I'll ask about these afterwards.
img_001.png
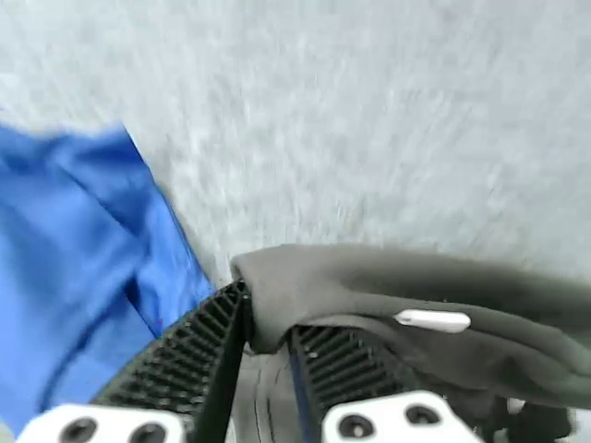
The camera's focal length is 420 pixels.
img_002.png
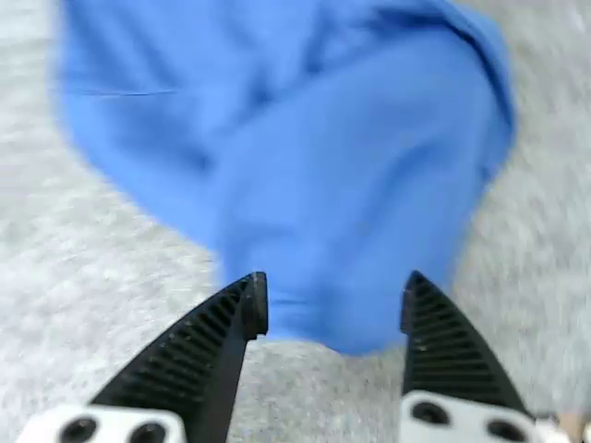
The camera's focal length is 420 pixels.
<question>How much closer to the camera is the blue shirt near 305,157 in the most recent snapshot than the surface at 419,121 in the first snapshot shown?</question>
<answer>7.5 cm</answer>
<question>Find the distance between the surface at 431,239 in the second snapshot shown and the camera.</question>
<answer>About 21.6 cm</answer>
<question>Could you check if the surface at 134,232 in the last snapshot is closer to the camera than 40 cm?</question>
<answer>Yes</answer>
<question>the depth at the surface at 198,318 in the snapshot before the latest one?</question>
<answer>About 10.7 cm</answer>
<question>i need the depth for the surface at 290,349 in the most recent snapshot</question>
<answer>About 23.8 cm</answer>
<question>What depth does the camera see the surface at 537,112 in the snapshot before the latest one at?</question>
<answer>About 28.5 cm</answer>
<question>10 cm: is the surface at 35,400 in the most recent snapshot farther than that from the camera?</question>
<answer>Yes</answer>
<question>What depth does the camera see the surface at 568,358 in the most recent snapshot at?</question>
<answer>About 25.0 cm</answer>
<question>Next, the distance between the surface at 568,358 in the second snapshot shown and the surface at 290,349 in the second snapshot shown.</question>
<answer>About 16.7 cm</answer>
